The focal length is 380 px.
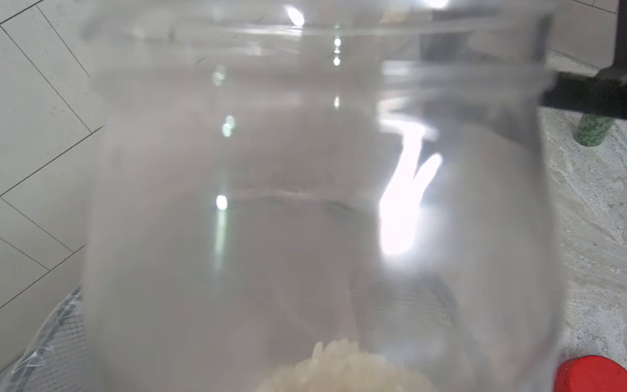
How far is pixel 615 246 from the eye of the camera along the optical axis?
0.46 meters

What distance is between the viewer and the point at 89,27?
425mm

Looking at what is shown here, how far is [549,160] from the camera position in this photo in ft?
1.80

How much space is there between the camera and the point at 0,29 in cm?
38.2

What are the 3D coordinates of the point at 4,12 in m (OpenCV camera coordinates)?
(-0.291, -0.162, 0.378)

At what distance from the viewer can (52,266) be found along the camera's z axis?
0.54m

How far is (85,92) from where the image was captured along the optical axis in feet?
1.50

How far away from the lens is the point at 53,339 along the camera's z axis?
21.5cm

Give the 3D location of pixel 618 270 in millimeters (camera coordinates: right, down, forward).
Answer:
(373, 86, 446)

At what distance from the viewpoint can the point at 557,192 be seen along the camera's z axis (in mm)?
519

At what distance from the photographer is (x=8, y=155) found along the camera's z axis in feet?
1.45
